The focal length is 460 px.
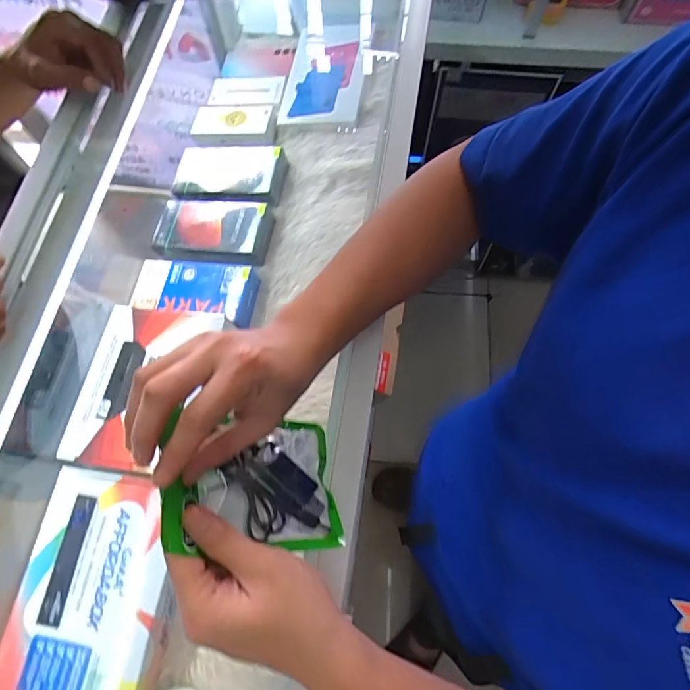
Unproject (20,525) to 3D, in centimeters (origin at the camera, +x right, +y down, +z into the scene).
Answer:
(-40.2, 22.4, 57.5)

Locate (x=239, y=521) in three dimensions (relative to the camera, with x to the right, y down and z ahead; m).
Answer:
(-0.071, 0.120, 0.315)

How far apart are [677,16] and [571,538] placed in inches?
44.19

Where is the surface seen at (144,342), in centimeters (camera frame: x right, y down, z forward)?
(-28.0, -0.3, 64.9)

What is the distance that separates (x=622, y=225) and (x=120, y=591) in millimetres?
618

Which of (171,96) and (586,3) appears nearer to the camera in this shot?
(586,3)

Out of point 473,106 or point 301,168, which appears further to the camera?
point 473,106

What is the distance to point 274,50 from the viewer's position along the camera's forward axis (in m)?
0.908

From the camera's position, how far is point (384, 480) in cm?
141.5

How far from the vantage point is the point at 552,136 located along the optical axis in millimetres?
318

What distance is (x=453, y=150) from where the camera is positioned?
0.424 m

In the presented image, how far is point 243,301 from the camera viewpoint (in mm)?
690

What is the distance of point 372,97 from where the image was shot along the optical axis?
799 millimetres

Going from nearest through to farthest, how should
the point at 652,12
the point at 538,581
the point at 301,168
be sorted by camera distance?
the point at 538,581, the point at 301,168, the point at 652,12

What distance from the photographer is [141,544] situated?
1.838 feet

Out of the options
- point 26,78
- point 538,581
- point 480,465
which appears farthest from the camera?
point 26,78

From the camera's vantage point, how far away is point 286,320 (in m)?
0.363

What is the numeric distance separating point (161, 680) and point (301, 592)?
0.388 metres

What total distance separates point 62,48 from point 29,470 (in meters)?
0.501

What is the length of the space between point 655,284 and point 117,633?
0.624 metres

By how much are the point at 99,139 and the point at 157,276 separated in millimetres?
217

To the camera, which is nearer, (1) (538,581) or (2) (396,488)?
(1) (538,581)

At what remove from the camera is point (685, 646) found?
196 millimetres
